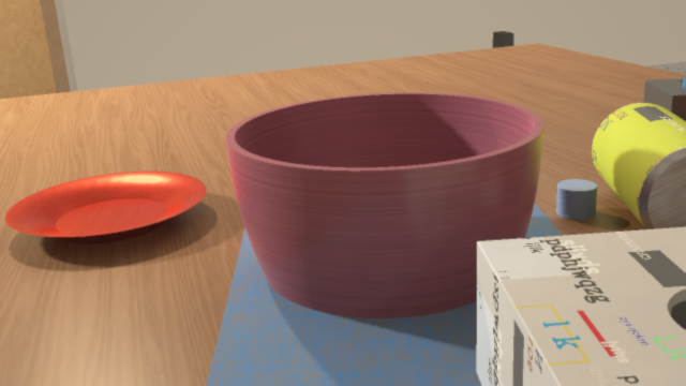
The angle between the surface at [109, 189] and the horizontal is 25 degrees.
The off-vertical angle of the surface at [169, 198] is 61 degrees.
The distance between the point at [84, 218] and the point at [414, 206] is 30.1 cm.
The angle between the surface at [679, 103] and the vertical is 0 degrees.
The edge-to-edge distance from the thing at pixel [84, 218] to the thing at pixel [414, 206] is 6.6 cm.
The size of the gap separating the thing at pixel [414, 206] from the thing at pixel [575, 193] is 5.1 cm.
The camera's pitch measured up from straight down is 71 degrees.
